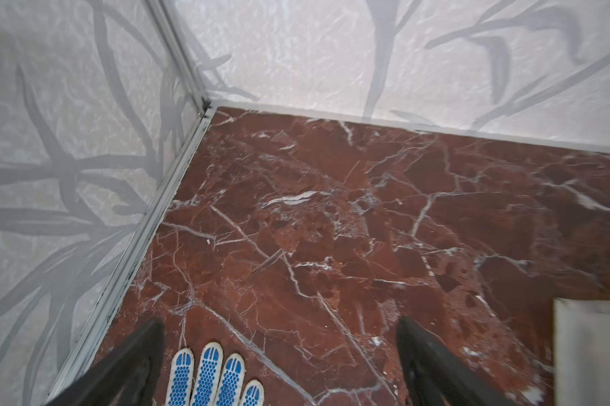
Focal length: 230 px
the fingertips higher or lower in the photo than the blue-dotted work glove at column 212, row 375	higher
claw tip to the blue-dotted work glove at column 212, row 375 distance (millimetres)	267
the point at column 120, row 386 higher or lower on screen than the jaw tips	lower
